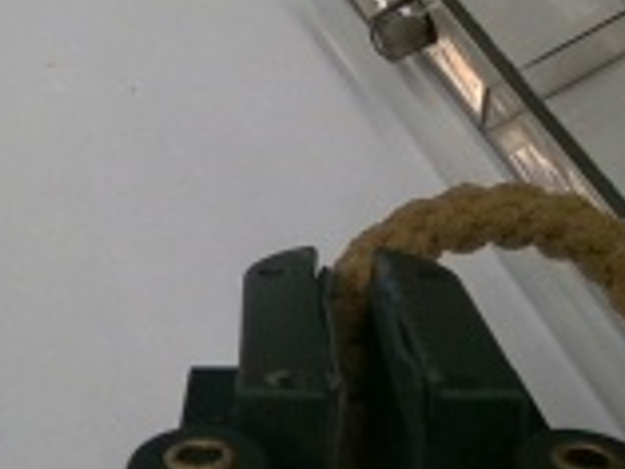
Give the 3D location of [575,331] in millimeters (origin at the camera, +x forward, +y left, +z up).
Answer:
(169, -50, -19)

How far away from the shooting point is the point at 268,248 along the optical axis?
18.1 centimetres

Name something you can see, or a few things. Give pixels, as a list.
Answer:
- rope ring (587,244)

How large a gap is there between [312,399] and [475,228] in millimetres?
32

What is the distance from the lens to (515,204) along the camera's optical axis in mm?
95

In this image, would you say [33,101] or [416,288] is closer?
[416,288]

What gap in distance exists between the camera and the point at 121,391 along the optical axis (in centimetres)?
17.0

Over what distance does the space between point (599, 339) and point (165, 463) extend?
0.120 metres

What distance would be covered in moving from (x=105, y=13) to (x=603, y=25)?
0.381ft

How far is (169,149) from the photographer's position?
0.194 metres

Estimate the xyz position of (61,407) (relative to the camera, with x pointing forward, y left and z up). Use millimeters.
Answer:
(170, 50, -35)

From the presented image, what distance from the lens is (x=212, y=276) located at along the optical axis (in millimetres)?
180

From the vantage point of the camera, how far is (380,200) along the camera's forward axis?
184mm

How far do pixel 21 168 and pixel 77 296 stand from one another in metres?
0.036

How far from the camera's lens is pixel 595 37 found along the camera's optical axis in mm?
196

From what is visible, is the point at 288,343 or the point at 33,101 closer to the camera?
the point at 288,343

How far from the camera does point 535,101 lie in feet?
0.515
